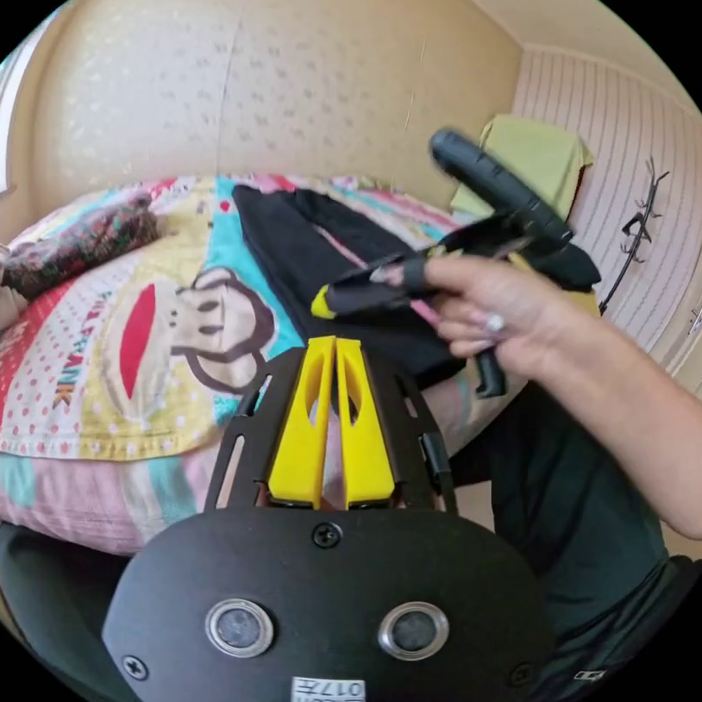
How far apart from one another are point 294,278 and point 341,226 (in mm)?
414

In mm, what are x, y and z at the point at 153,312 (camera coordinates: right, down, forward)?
(-255, -50, 250)

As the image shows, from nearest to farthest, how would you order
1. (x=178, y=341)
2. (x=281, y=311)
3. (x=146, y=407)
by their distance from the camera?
(x=146, y=407), (x=178, y=341), (x=281, y=311)

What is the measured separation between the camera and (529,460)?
355 mm

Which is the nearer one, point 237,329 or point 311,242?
point 237,329

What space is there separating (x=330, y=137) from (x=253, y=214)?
1.513 m

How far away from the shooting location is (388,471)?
0.068 m

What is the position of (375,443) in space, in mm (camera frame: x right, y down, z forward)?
(8, 30, 76)

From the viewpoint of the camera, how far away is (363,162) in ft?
5.487

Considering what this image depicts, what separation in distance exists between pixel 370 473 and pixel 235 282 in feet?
1.184

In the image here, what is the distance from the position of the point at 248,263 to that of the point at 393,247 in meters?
0.371

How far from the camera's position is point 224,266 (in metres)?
0.377

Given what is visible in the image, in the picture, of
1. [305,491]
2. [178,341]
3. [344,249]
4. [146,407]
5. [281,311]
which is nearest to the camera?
[305,491]

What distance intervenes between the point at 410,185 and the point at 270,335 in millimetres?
2373

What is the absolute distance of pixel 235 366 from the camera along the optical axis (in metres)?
0.228

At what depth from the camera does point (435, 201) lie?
2169 millimetres

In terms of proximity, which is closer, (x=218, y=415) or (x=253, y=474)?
(x=253, y=474)

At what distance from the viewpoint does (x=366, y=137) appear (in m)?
1.522

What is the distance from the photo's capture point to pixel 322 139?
142.2cm

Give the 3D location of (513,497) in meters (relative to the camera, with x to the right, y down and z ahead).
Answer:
(0.308, 0.273, 0.351)

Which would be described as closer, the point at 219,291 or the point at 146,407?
the point at 146,407

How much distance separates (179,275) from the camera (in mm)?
330

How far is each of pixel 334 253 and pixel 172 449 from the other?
42.9 centimetres
